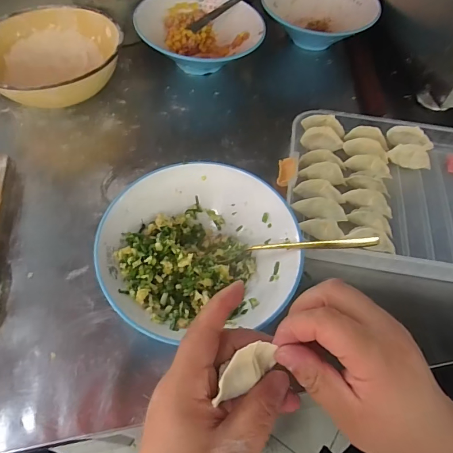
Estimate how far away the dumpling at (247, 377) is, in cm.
23.6
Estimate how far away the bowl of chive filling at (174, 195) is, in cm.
37.6
